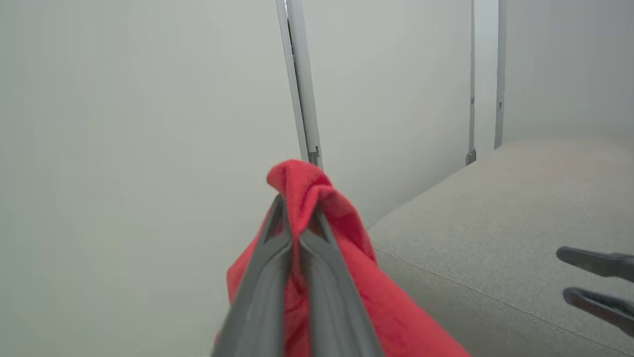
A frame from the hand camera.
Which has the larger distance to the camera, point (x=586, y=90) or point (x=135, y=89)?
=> point (x=586, y=90)
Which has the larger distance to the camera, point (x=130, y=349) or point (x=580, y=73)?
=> point (x=580, y=73)
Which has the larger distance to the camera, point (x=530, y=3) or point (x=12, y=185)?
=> point (x=530, y=3)
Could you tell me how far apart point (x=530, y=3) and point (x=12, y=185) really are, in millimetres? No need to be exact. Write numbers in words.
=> one thousand six hundred seventy-six millimetres
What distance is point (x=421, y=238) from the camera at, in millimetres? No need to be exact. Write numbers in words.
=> five hundred fifty-five millimetres
